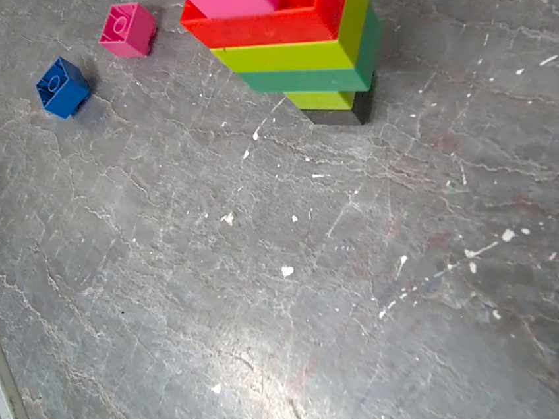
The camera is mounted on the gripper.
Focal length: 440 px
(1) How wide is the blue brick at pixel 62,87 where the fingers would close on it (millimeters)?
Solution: 40 millimeters
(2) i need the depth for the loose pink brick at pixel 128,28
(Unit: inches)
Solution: 13.3 inches
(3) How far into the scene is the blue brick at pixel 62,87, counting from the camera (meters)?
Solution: 0.352 meters
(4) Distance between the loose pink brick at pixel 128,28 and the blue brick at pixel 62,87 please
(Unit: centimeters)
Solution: 7.1 centimeters
